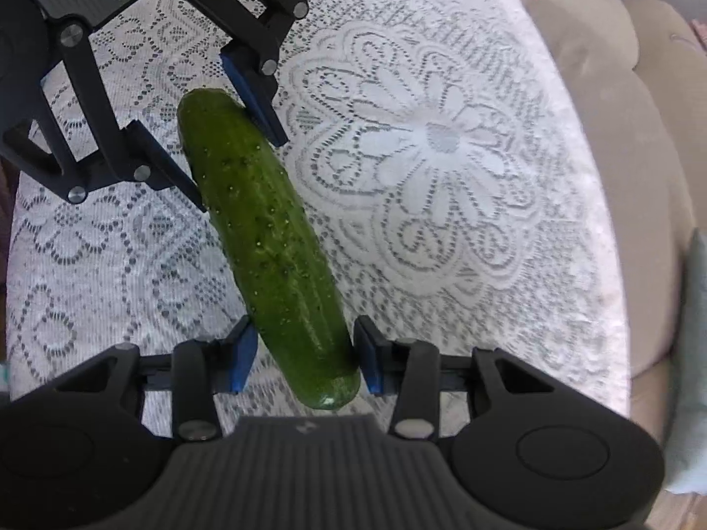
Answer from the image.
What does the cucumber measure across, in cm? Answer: 3.3
